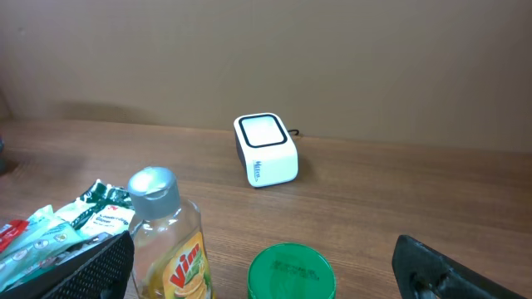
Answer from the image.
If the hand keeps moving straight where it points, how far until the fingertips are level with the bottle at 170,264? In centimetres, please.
6.6
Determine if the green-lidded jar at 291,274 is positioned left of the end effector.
No
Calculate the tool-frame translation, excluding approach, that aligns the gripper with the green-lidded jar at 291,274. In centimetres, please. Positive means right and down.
[2.1, 9.9]
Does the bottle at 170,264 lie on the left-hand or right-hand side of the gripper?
left
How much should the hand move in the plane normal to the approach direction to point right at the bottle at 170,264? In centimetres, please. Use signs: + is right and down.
[-6.6, 8.2]
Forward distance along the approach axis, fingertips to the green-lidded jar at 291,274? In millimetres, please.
73
